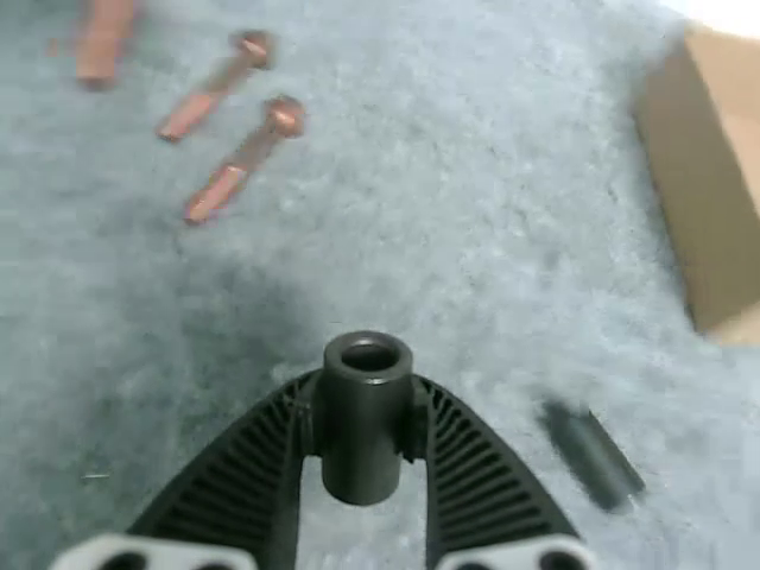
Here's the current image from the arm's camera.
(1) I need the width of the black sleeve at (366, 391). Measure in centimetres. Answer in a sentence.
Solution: The black sleeve at (366, 391) is roughly 2.1 cm across.
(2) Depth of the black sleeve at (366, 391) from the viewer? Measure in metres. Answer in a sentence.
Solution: The black sleeve at (366, 391) has a depth from the camera of 0.106 m.
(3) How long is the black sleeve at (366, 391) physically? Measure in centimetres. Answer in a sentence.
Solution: Judging from the image, the black sleeve at (366, 391) is about 3.9 cm long.
